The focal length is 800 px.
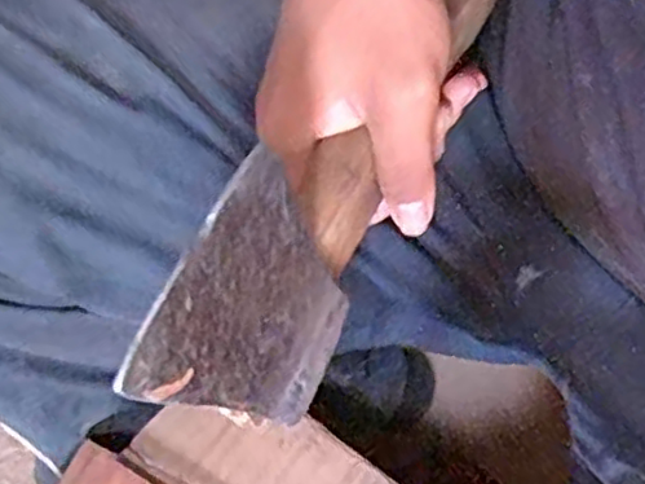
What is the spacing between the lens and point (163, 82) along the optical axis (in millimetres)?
308

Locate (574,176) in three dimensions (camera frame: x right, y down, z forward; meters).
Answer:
(0.103, -0.027, 0.316)

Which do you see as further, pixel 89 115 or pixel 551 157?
pixel 551 157

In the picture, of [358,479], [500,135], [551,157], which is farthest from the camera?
[358,479]

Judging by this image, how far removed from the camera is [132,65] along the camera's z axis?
30.4 cm

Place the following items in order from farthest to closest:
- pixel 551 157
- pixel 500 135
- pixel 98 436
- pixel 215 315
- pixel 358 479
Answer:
pixel 98 436 → pixel 358 479 → pixel 500 135 → pixel 551 157 → pixel 215 315

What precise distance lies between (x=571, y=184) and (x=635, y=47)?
74 mm

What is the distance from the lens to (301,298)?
11.12 inches

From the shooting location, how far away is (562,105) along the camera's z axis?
1.003 ft

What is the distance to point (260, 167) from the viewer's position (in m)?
0.23

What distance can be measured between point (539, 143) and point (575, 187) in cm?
2.5

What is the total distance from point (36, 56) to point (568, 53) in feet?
0.64

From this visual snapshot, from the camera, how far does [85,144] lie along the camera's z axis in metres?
0.30

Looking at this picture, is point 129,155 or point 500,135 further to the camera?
point 500,135

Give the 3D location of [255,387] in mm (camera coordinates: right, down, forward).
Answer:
(-22, 48, 271)

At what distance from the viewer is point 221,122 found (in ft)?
1.05

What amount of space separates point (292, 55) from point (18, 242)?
0.12 meters

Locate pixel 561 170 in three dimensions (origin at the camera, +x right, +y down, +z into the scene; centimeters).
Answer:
(10.0, -3.0, 32.4)

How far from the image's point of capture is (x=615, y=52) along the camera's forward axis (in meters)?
0.27

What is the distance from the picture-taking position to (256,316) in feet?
0.85

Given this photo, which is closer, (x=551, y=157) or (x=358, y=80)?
(x=358, y=80)

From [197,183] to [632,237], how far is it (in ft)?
0.56

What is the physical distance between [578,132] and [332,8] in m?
0.11
